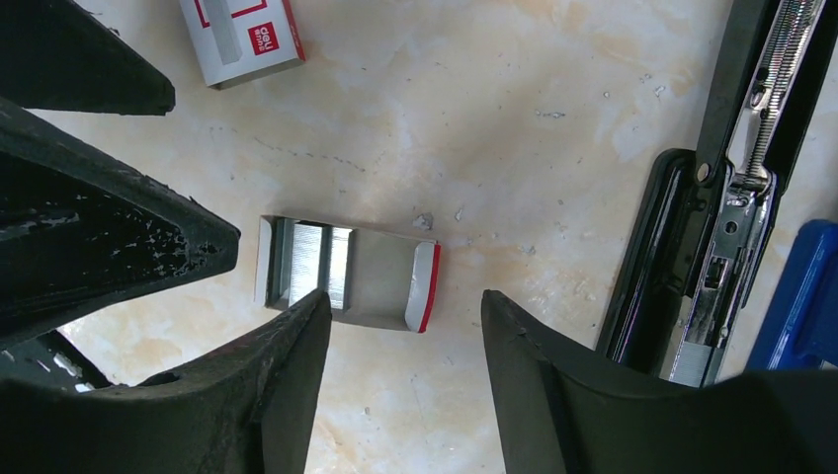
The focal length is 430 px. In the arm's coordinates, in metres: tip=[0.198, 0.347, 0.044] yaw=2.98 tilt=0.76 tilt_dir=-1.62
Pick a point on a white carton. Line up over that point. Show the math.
White carton: pixel (242, 30)
Spot straight below the gripper: (414, 284)
Offset right in the image ≈ -0.064 m
Offset up in the image ≈ 0.097 m
Image right, in the arm's axes = (cos(yaw), sin(yaw)) = (cos(2.98), sin(2.98)) = (-0.987, 0.161)
Image up, in the arm's axes = (-sin(yaw), cos(yaw)) = (-0.161, -0.987)
Move = offset right · image right + offset up · image up = -0.064 · (-0.987, 0.161) + 0.097 · (-0.161, -0.987) = (0.048, -0.106) m
New position = tip + move = (0.198, 0.347) + (0.048, -0.106) = (0.246, 0.241) m
Distance to move = √(0.048² + (-0.106)²) = 0.116 m
Lined up before moving (within 0.02 m)? 0.116 ≥ 0.02, so no
